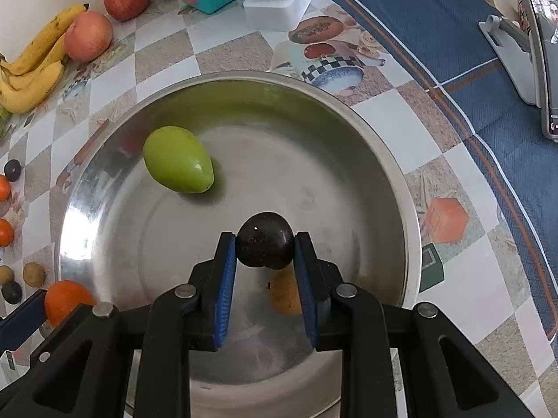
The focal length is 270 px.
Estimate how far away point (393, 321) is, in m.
0.066
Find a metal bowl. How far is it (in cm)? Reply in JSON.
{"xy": [405, 221], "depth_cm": 11.5}
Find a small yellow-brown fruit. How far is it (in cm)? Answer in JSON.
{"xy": [284, 294], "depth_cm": 12.4}
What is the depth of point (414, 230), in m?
0.112
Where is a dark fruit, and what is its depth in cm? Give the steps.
Pixel: (265, 246)
Opposite edges: (262, 267), (267, 211)
Size in the image = sqrt((267 - 262)**2 + (267 - 211)**2) = 56 px
Actual size ~ 2.5 cm
Distance from the camera = focal length * actual size / size in the image = 270 * 2.5 / 56 = 12.1 cm
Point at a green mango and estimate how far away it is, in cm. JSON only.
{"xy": [178, 165], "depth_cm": 16.0}
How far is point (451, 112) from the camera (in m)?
0.163
